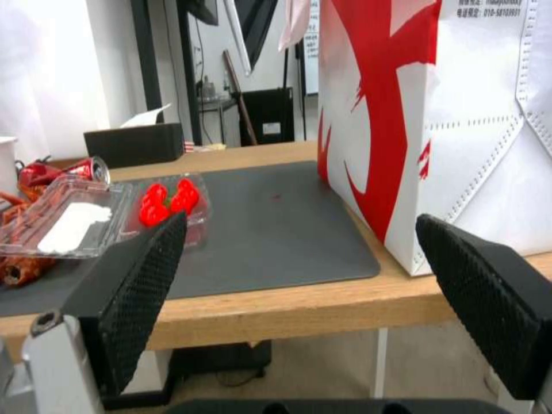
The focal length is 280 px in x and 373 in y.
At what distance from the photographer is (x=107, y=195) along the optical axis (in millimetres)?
421

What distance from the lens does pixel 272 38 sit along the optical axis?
262.5 centimetres

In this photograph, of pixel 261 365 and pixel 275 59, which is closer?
pixel 261 365

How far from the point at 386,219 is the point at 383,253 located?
0.088 feet

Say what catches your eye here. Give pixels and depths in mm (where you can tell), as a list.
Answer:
- red-and-white takeout bag (431, 115): 204 mm
- crushed red drink can (86, 170)

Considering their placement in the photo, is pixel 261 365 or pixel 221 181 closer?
pixel 221 181

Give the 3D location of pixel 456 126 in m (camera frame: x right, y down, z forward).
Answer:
(0.133, -0.046, 0.207)

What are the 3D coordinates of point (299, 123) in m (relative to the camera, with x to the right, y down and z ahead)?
(0.212, -0.635, 2.796)

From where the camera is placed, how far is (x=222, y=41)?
8.219ft

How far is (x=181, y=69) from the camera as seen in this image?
129.4cm

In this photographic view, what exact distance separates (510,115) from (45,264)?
17.49 inches

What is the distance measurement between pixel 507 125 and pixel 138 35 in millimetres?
999

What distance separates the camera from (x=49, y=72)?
2.466 feet

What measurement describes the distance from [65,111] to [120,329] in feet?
3.045

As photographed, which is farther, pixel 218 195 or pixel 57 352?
pixel 218 195

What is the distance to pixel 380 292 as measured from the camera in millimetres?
228

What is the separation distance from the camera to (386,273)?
9.75 inches

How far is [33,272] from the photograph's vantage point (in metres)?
0.283
